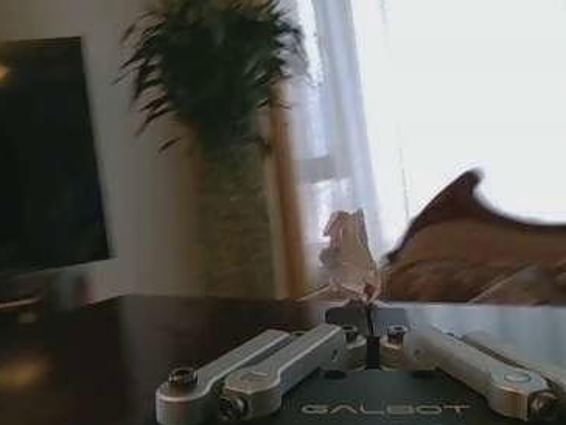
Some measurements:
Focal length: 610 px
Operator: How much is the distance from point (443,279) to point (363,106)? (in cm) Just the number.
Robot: 125.4
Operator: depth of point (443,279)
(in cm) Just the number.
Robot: 171.3
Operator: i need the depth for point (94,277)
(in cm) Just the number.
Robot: 282.9
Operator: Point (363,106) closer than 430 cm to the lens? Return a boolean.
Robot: true
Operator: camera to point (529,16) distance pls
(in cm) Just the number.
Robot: 225.4
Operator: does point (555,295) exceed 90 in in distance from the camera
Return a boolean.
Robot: false
